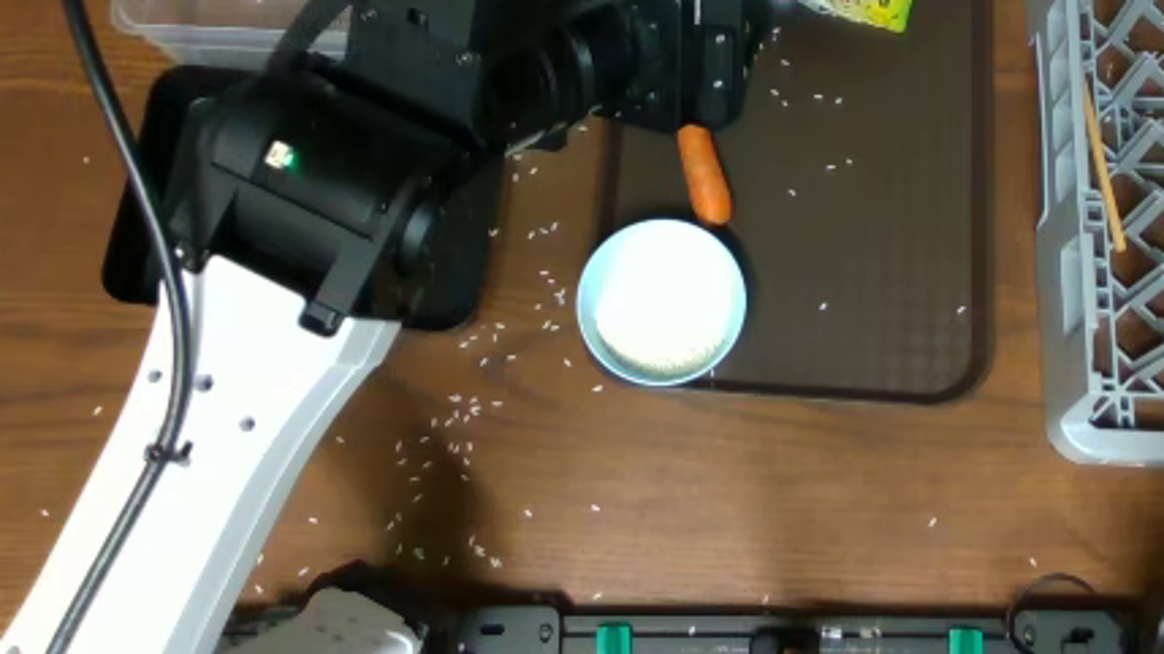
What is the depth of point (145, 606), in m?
0.375
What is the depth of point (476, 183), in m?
0.419
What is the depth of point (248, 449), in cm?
38.1
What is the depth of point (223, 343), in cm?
38.3
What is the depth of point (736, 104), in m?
0.544
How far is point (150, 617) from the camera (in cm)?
37.4
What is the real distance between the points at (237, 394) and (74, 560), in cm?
7.1
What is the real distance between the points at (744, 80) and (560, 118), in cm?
10.1
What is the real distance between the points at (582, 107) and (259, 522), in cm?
19.8
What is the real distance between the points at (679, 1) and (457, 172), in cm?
14.1
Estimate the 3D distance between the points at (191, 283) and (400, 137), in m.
0.079
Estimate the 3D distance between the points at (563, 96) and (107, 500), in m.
0.211
